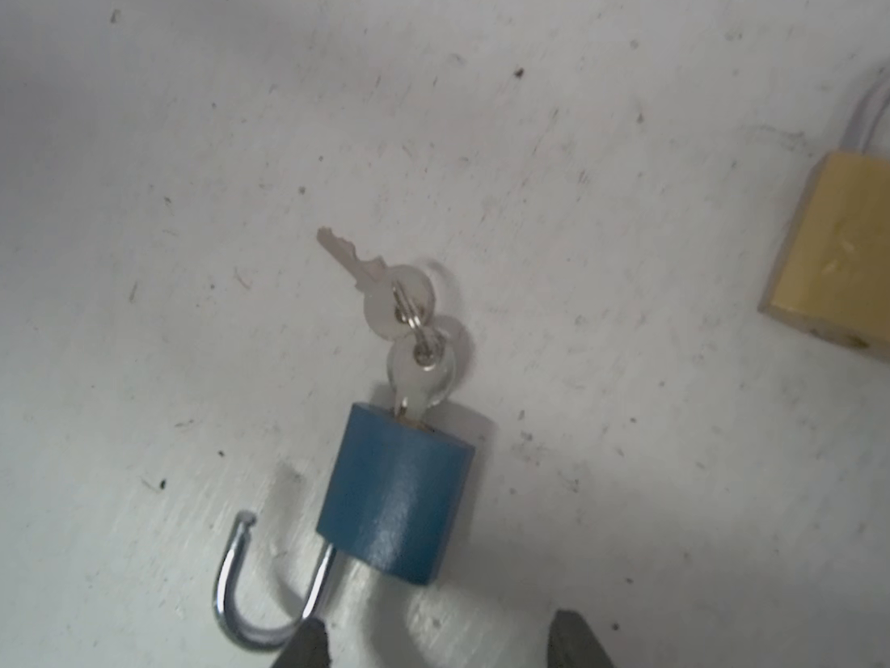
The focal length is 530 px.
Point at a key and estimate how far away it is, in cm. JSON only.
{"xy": [377, 281], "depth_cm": 11.0}
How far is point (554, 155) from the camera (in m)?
0.104
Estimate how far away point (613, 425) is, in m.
0.097
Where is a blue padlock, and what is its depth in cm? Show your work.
Position in the image: (398, 475)
Edges: (332, 474), (454, 516)
Size in the image = √((454 - 332)² + (516 - 474)²) = 129 px
Actual size ≈ 2.3 cm
Depth = focal length · actual size / size in the image = 530 · 2.3 / 129 = 9.4 cm
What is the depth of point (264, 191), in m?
0.120
